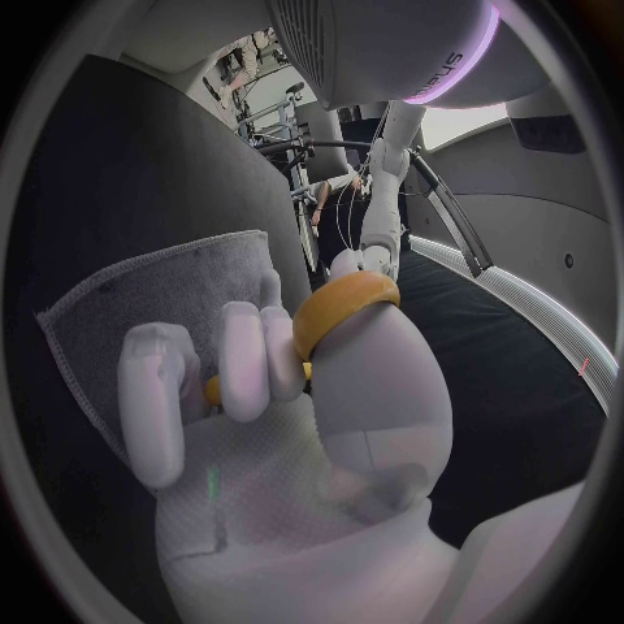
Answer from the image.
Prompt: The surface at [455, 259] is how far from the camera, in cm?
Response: Around 154.2 cm.

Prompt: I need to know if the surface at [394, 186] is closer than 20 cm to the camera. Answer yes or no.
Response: No.

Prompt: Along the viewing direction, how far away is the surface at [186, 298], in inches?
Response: Around 4.9 in.

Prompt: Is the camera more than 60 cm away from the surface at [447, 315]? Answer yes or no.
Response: Yes.

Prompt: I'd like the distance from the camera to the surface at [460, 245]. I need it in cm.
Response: Around 56.9 cm.

